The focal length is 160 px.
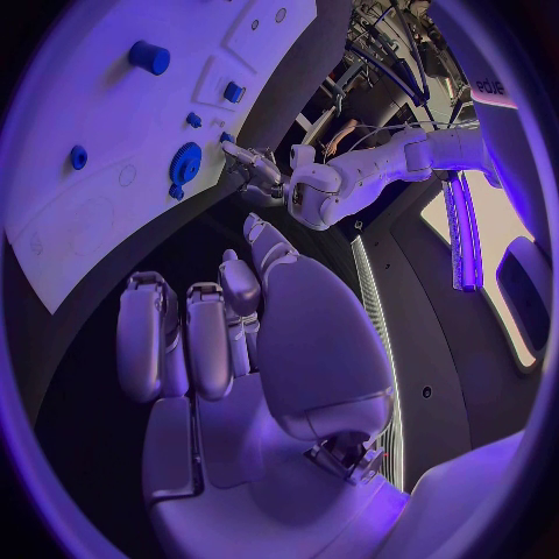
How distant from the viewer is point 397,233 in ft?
6.257

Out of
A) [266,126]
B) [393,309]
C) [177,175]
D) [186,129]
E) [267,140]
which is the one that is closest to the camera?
[186,129]

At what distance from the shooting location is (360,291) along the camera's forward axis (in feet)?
6.898

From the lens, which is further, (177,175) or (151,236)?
(151,236)

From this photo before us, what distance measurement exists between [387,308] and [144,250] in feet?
6.858

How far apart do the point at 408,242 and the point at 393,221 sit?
1.782 feet

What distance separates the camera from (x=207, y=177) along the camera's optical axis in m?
0.300

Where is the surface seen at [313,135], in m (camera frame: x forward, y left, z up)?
(1.280, -0.383, 1.142)

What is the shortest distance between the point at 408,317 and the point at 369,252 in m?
1.159

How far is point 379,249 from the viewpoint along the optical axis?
2.096m

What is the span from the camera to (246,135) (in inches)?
12.79

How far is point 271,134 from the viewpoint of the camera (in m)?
0.458

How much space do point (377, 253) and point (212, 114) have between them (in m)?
2.536

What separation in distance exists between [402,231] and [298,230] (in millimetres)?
1665

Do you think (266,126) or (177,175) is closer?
(177,175)

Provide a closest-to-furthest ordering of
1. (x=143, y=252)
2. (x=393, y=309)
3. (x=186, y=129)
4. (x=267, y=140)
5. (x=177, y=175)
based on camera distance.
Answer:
(x=186, y=129)
(x=177, y=175)
(x=143, y=252)
(x=267, y=140)
(x=393, y=309)

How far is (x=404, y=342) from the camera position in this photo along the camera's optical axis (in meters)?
1.219

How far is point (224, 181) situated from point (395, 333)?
1843 millimetres

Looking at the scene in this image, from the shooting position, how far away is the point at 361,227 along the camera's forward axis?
2.801 metres

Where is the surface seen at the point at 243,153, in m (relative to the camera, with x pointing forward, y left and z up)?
(0.249, 0.057, 0.186)

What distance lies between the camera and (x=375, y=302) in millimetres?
1747

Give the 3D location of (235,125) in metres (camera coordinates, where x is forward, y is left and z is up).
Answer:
(0.247, 0.077, 0.244)

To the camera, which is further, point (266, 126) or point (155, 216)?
point (266, 126)
